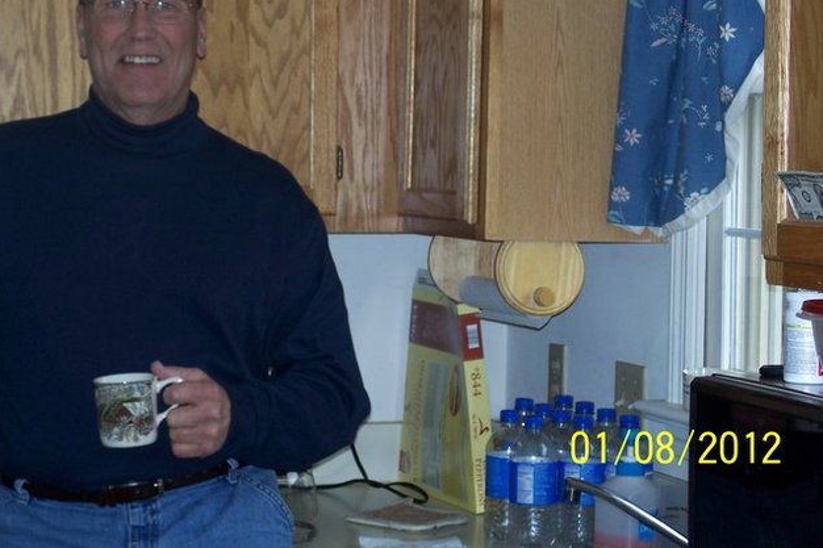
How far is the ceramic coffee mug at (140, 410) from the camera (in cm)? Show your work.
Endpoints: (93, 381), (182, 381)
Physical size ≈ 11.2 cm
Size in pixels = 182 - 93 = 89 px
Focal length ≈ 2480 px
Distance = focal length × physical size / size in pixels = 2480 × 11.2 / 89 = 312.1 cm
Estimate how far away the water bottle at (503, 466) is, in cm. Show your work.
Endpoints: (506, 408), (492, 539)
Physical size ≈ 21.7 cm
Size in pixels = √((506 - 492)² + (539 - 408)²) = 132 px
Distance = focal length × physical size / size in pixels = 2480 × 21.7 / 132 = 407.7 cm
